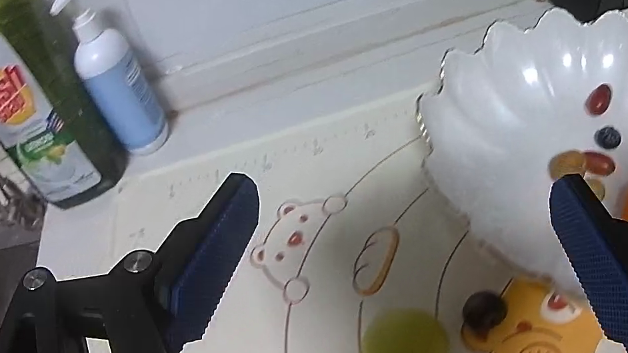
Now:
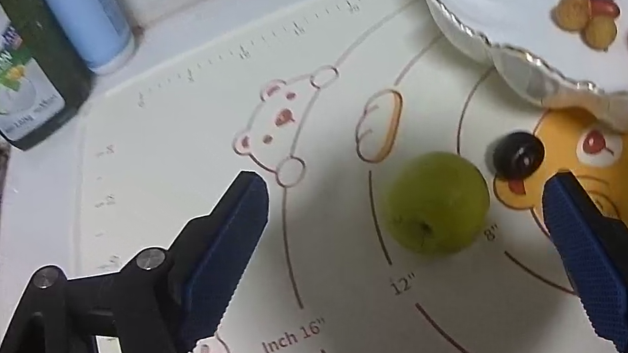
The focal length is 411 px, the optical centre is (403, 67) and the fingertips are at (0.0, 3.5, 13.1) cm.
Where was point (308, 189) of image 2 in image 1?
[309, 305]
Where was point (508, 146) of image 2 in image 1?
[475, 306]
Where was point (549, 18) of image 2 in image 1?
[546, 170]
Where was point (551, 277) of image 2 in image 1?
out of view
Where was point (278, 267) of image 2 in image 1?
out of view
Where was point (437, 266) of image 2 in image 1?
out of view
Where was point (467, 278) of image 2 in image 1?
out of view
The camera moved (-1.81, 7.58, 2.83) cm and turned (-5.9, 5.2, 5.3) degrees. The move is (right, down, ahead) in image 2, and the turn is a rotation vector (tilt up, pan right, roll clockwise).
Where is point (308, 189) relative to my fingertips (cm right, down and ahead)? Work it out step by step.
Same point in image 1: (309, 305)
Lens distortion: too large to triangulate
Estimated depth ≈ 22.0 cm
Right of the camera ≈ -5.4 cm
Down from the camera ≈ 6.9 cm
Offset = (right, down, depth) - fingertips = (-5.4, 6.9, 22.0) - (0.0, 3.5, 13.1) = (-5.4, 3.4, 8.9) cm
Would closing now pinch that exact spot? no
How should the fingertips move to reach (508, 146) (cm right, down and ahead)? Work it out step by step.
Same point in image 1: (475, 306)
Lens distortion: too large to triangulate
Estimated depth ≈ 20.1 cm
Right of the camera ≈ 5.3 cm
Down from the camera ≈ 4.0 cm
Offset = (right, down, depth) - fingertips = (5.3, 4.0, 20.1) - (0.0, 3.5, 13.1) = (5.3, 0.5, 7.0) cm
Would closing now pinch that exact spot? no
